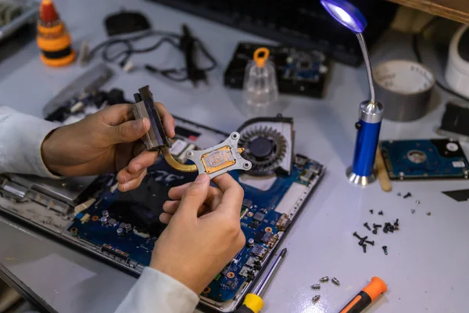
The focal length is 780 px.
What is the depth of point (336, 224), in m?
0.854
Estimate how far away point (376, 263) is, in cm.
81.6
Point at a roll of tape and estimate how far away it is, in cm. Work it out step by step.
Location: (403, 89)
Opposite edges: (388, 60), (418, 118)
Size in pixels = sqrt((418 - 388)^2 + (118 - 60)^2) = 65 px
Physical size: about 8.0 cm
Depth = focal length * physical size / size in pixels = 780 * 8.0 / 65 = 96.0 cm
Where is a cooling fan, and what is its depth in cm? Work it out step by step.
Location: (268, 145)
Opposite edges: (265, 117), (271, 174)
Size in pixels = sqrt((271 - 265)^2 + (174 - 117)^2) = 57 px
Physical size: about 6.6 cm
Depth = focal length * physical size / size in pixels = 780 * 6.6 / 57 = 90.3 cm
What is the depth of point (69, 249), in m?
0.846
